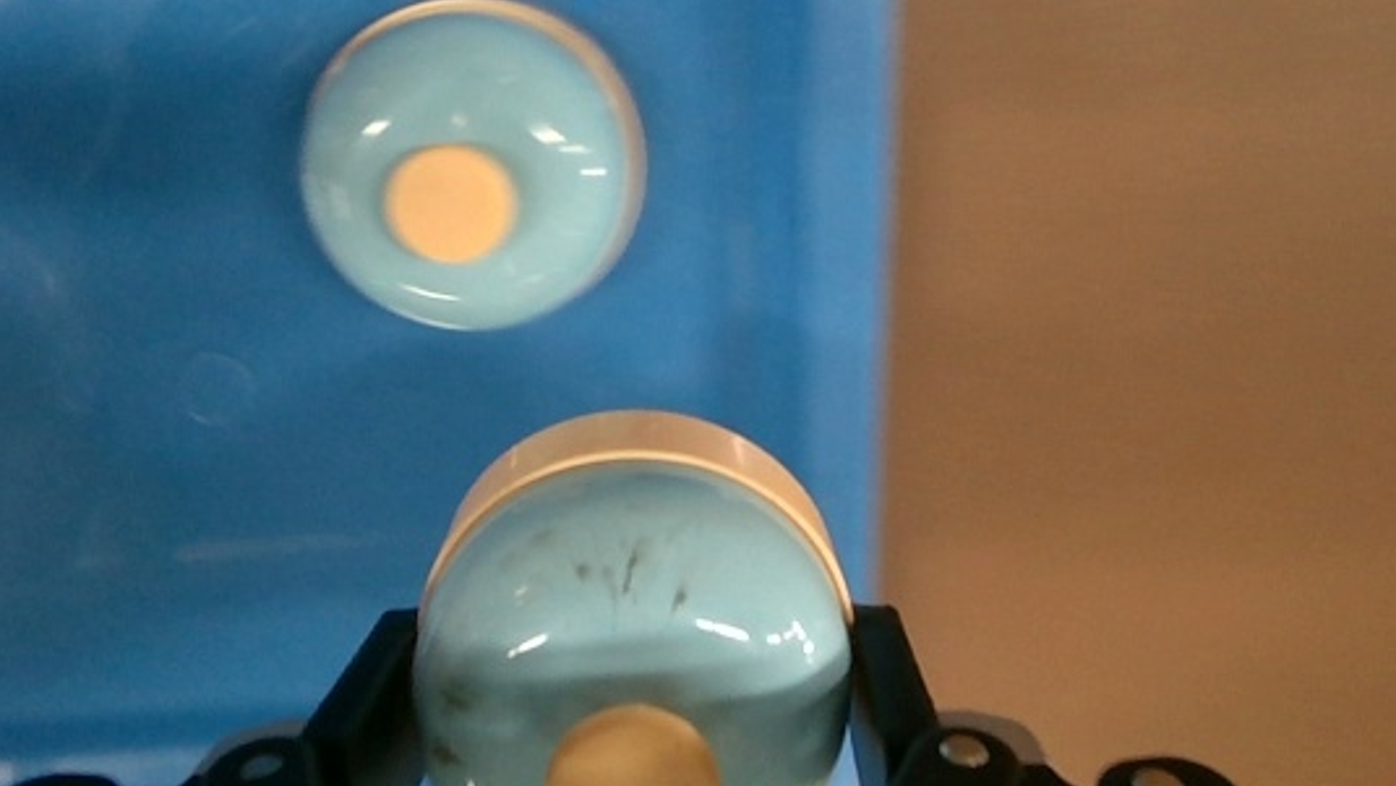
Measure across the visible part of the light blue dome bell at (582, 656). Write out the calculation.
True size ≈ 5.5 cm
Edge pixels: (416, 656), (849, 656)
Size in the image = 849 − 416 = 433 px
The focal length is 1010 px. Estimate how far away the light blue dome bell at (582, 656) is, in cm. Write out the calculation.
Depth = focal length × true size / size in the image = 1010 × 5.5 / 433 = 12.8 cm
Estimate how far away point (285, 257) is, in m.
0.207
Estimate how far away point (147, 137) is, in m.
0.198
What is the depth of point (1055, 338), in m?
0.226
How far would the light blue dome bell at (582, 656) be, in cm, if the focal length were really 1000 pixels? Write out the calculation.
Depth = focal length × true size / size in the image = 1000 × 5.5 / 433 = 12.7 cm
